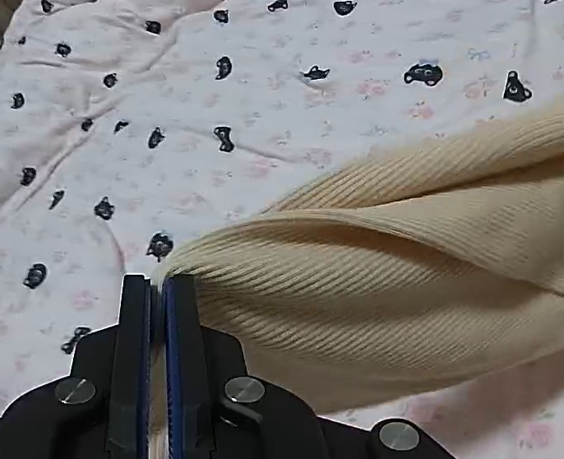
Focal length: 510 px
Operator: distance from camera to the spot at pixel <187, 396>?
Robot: 8.3cm.
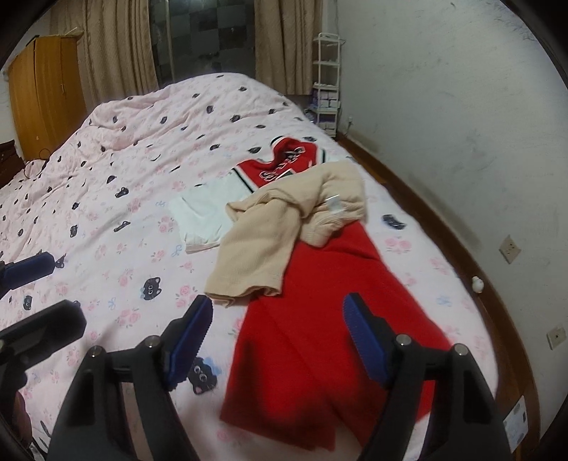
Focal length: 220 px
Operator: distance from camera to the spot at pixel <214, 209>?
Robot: 29.9cm.
